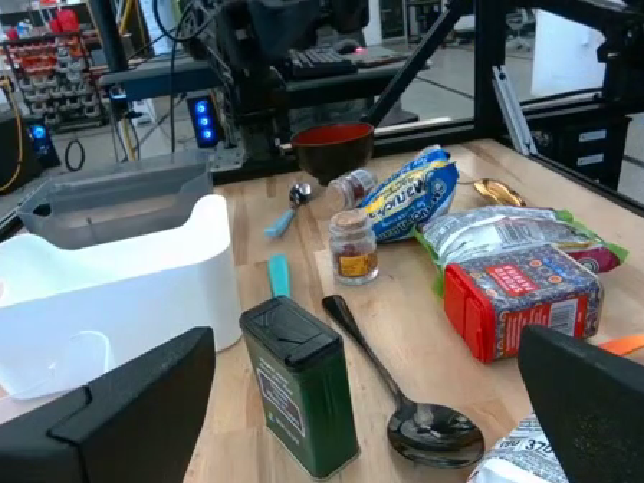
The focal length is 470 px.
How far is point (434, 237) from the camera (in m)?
0.405
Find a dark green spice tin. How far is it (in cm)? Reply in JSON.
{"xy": [301, 387], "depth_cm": 22.0}
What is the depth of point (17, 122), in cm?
425.6
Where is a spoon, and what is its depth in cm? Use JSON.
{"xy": [416, 423], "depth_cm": 26.0}
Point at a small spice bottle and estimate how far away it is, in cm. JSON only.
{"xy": [354, 247], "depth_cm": 40.1}
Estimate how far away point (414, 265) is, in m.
0.430
